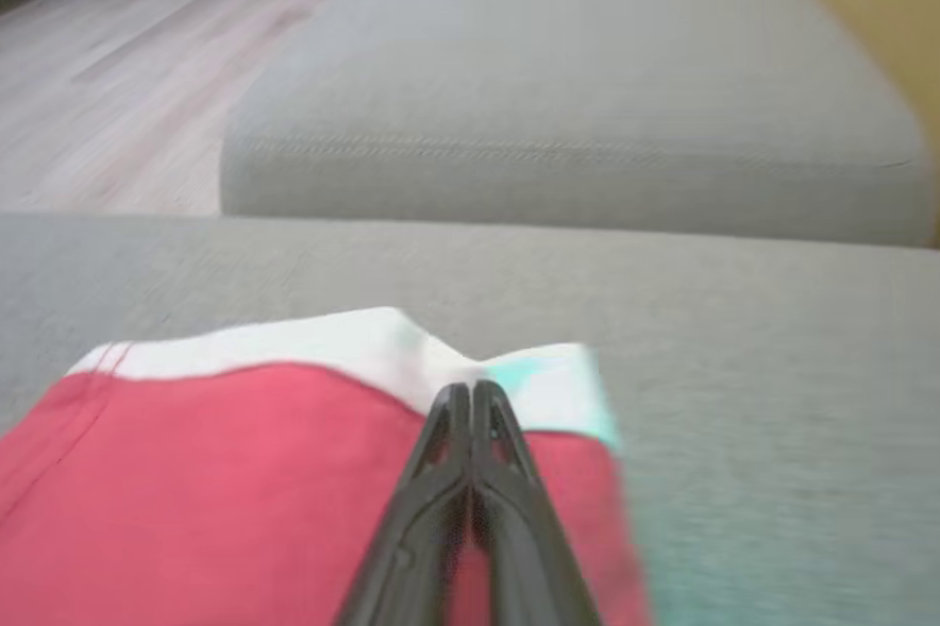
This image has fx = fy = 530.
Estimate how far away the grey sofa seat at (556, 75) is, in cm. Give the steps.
Actual size ≈ 48.9 cm
Endpoints: (276, 63), (895, 91)
Apparent size = √((895 - 276)² + (91 - 63)²) = 620 px
Distance from the camera = focal length × actual size / apparent size = 530 × 48.9 / 620 = 41.8 cm
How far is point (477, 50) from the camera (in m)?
0.407
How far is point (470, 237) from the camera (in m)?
0.233
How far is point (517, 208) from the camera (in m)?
0.388
